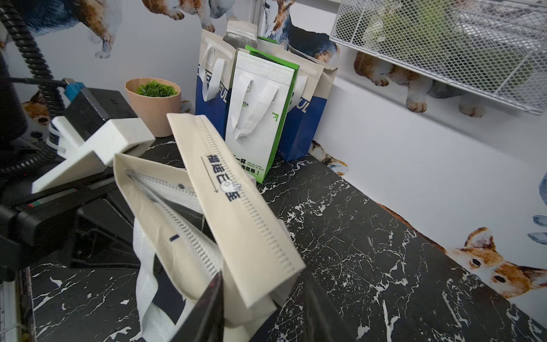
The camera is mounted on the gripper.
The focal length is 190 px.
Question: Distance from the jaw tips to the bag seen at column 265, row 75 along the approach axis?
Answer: Roughly 14.3 inches.

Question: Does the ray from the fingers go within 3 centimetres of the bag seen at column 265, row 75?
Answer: No

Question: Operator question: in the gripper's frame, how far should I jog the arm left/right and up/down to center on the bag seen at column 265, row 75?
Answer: Left by 0.2 inches / up by 3.2 inches.

